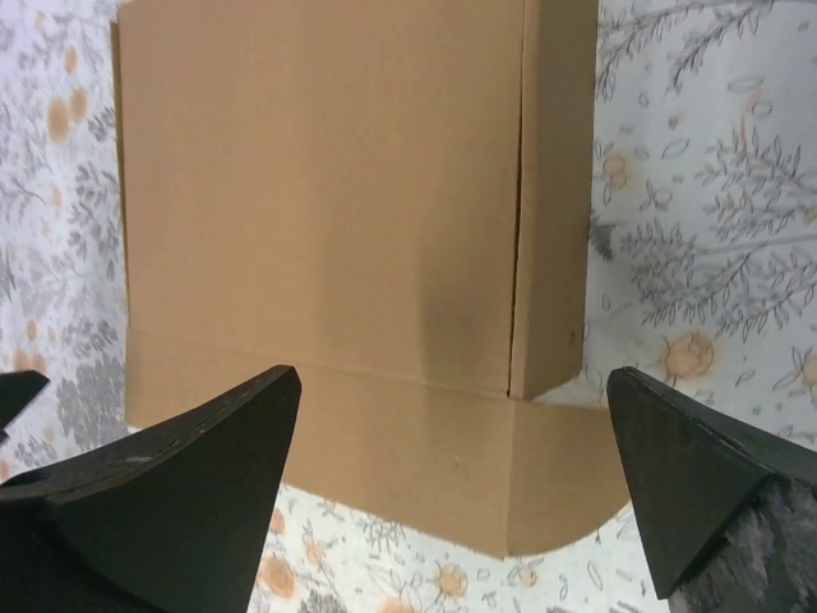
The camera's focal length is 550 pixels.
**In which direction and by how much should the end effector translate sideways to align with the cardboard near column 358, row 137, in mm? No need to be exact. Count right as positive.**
-38

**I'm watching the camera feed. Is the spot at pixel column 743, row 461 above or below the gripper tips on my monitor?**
below

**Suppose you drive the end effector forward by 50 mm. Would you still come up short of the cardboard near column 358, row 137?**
yes

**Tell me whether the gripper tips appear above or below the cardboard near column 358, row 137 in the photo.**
below

